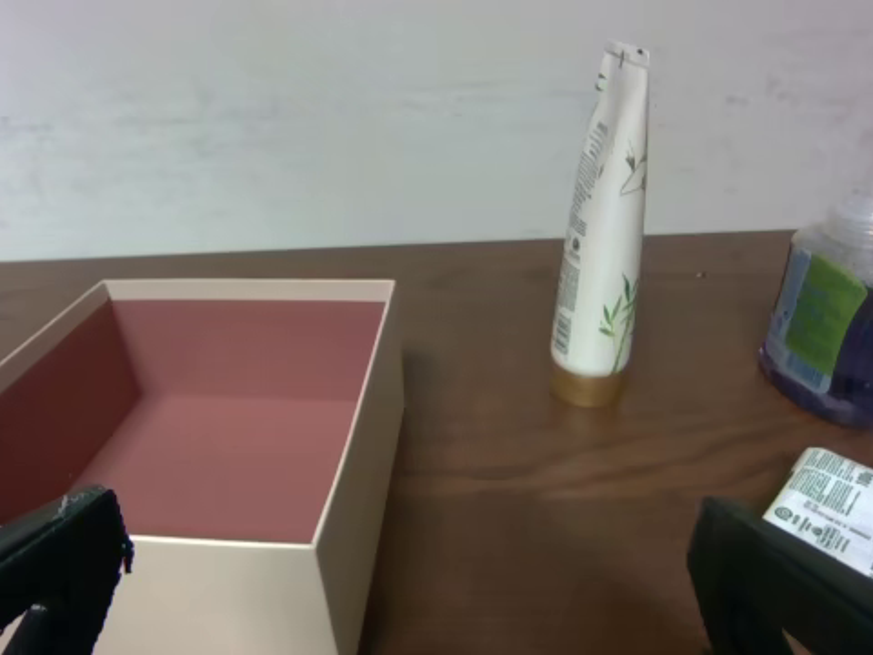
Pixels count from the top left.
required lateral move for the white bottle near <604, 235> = right
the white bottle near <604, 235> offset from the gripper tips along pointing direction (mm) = 237
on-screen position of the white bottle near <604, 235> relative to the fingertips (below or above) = above
